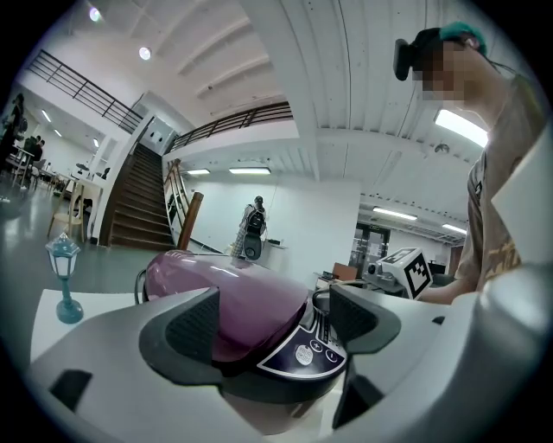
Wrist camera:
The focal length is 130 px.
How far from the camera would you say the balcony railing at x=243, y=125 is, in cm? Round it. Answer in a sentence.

The balcony railing at x=243, y=125 lies at roughly 262 cm from the camera.

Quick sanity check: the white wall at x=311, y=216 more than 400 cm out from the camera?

No.

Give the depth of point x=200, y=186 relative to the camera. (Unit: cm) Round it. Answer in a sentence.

Looking through the camera, point x=200, y=186 is about 437 cm away.

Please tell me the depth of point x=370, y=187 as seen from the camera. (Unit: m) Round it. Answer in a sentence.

The depth of point x=370, y=187 is 2.67 m.

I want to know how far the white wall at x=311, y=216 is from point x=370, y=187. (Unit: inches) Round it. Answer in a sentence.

Point x=370, y=187 lies at a distance from the white wall at x=311, y=216 of about 65 in.

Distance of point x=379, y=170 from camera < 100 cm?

No.

